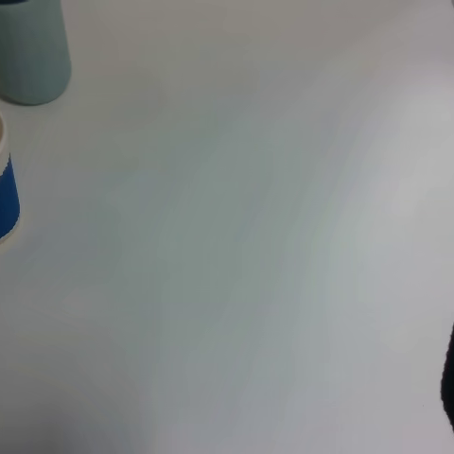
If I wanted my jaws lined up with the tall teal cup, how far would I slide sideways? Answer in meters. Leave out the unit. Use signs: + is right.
-0.129
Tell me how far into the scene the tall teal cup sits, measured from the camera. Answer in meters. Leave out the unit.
0.415
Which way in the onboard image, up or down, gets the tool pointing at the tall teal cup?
up
